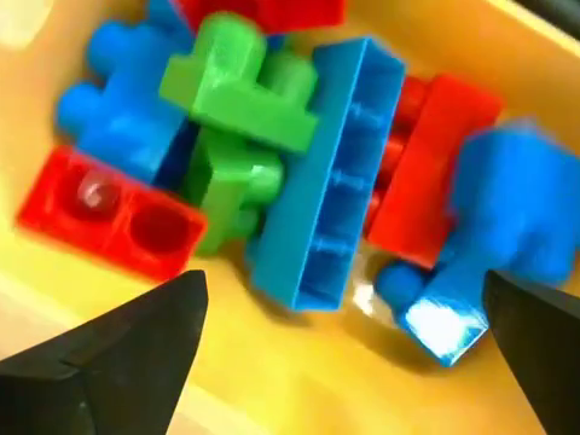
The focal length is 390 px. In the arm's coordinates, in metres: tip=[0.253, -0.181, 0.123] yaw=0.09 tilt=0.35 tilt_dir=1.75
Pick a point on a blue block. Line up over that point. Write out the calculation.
Blue block: at (302, 249)
Going straight down, the gripper lands at: (338, 254)
Gap right in the image ≈ -0.017 m
Gap up in the image ≈ 0.004 m
Image right, in the arm's axes = (cos(yaw), sin(yaw)) = (cos(0.09), sin(0.09)) = (0.996, 0.090)
Image up, in the arm's axes = (-sin(yaw), cos(yaw)) = (-0.090, 0.996)
Move = gap right * image right + gap up * image up = -0.017 * (0.996, 0.090) + 0.004 * (-0.090, 0.996) = (-0.017, 0.002) m
Goal = tip + move = (0.253, -0.181) + (-0.017, 0.002) = (0.236, -0.179) m
Distance to move = sqrt((-0.017)^2 + 0.002^2) = 0.017 m
Lined up to begin with (within 0.02 m)? 0.017 < 0.02, so yes
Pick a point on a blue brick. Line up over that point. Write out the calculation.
Blue brick: at (123, 125)
Going straight down, the gripper lands at: (338, 254)
Gap right in the image ≈ -0.095 m
Gap up in the image ≈ 0.058 m
Image right, in the arm's axes = (cos(yaw), sin(yaw)) = (cos(0.09), sin(0.09)) = (0.996, 0.090)
Image up, in the arm's axes = (-sin(yaw), cos(yaw)) = (-0.090, 0.996)
Move = gap right * image right + gap up * image up = -0.095 * (0.996, 0.090) + 0.058 * (-0.090, 0.996) = (-0.100, 0.049) m
Goal = tip + move = (0.253, -0.181) + (-0.100, 0.049) = (0.153, -0.132) m
Distance to move = sqrt((-0.100)^2 + 0.049^2) = 0.111 m
Lined up to begin with (within 0.02 m)? 0.111 >= 0.02, so no
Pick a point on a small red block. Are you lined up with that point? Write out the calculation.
Small red block: at (91, 207)
Going straight down, the gripper lands at: (338, 254)
Gap right in the image ≈ -0.104 m
Gap up in the image ≈ 0.022 m
Image right, in the arm's axes = (cos(yaw), sin(yaw)) = (cos(0.09), sin(0.09)) = (0.996, 0.090)
Image up, in the arm's axes = (-sin(yaw), cos(yaw)) = (-0.090, 0.996)
Move = gap right * image right + gap up * image up = -0.104 * (0.996, 0.090) + 0.022 * (-0.090, 0.996) = (-0.106, 0.013) m
Goal = tip + move = (0.253, -0.181) + (-0.106, 0.013) = (0.147, -0.168) m
Distance to move = sqrt((-0.106)^2 + 0.013^2) = 0.107 m
Lined up (within 0.02 m)? 0.107 >= 0.02, so no
